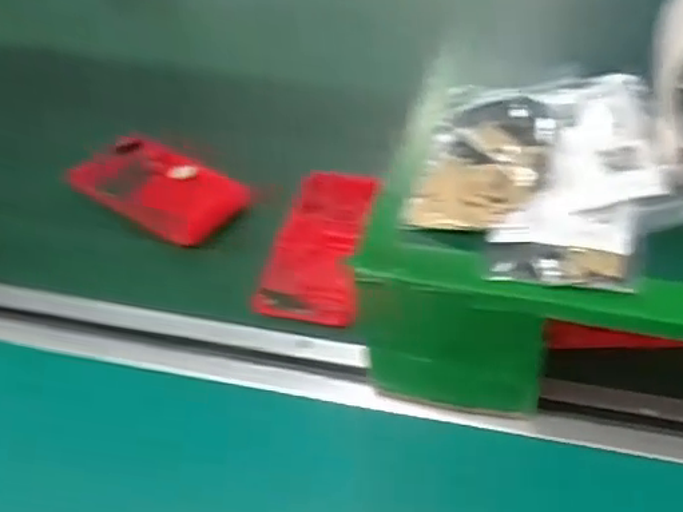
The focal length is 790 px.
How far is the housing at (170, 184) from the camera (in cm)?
53.1
